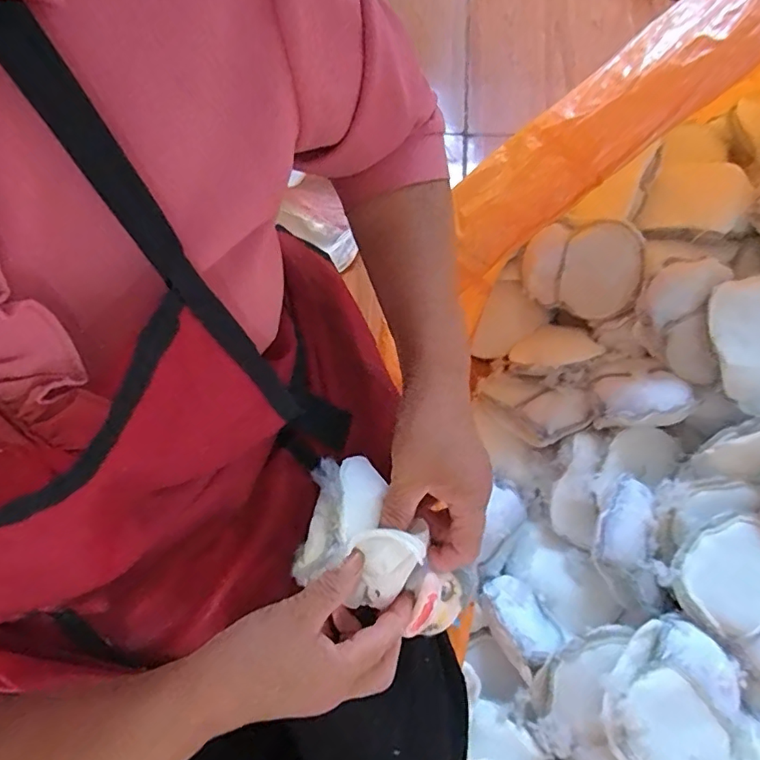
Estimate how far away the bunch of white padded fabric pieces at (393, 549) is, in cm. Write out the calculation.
Endpoints: (312, 511), (473, 589)
Actual span ≈ 12.5 cm
Span in pixels = √((473 − 312)² + (589 − 511)²) = 179 px
Focal length ≈ 520 px
Depth = focal length × actual span ÷ span in pixels = 520 × 12.5 ÷ 179 = 36.3 cm
